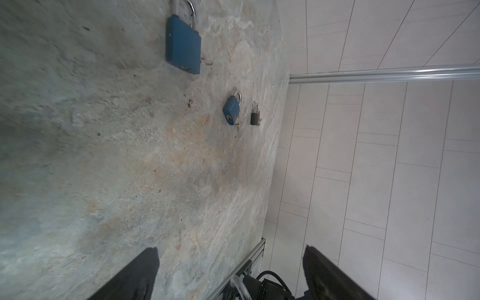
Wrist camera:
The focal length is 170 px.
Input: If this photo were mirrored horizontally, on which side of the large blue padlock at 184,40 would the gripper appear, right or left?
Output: left
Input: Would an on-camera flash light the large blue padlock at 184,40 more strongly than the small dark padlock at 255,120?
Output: yes
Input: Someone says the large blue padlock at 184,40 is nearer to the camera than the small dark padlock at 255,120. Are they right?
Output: yes
